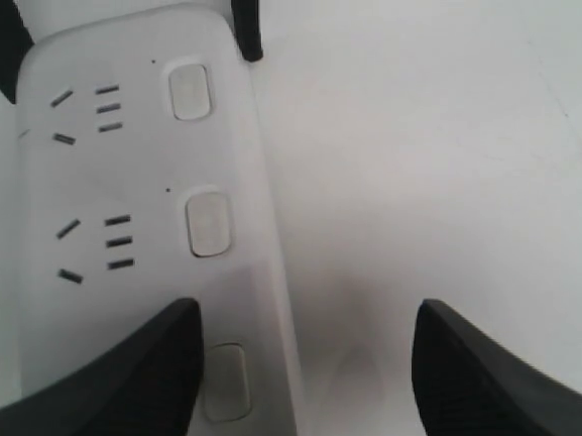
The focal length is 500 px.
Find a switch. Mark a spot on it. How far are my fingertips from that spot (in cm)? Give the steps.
Where the fingertips would meet: pixel (307, 359), depth ≈ 12.0 cm
Switch: pixel (224, 382), depth ≈ 12.2 cm
Forward = object depth - fingertip depth = 12.2 - 12.0 = 0.2 cm
Right of the fingertips ≈ -2.0 cm
Down from the fingertips ≈ 0.6 cm
Total distance = √(forward² + right² + down²) = √(0.2² + (-2.0)² + 0.6²) = 2.1 cm
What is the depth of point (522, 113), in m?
0.163
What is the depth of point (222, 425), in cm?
12.0
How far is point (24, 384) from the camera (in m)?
0.128
